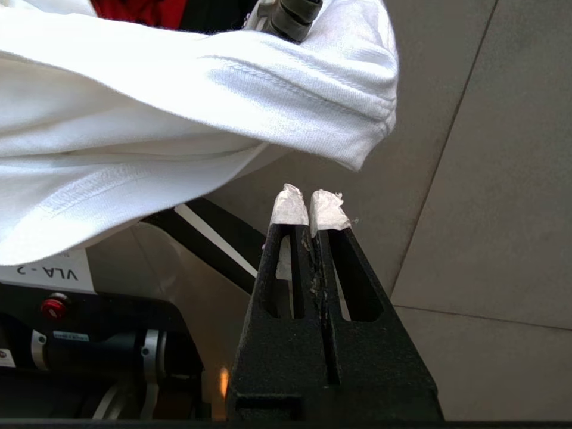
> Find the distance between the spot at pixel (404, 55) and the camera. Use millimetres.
Close to 499 mm.
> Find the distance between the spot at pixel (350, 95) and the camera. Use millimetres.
Close to 129 mm.
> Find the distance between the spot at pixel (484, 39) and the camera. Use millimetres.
Close to 483 mm.
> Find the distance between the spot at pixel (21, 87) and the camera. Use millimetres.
Close to 141 mm.
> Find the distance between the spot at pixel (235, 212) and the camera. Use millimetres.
Close to 627 mm.
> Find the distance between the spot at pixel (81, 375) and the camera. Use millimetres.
Close to 388 mm.
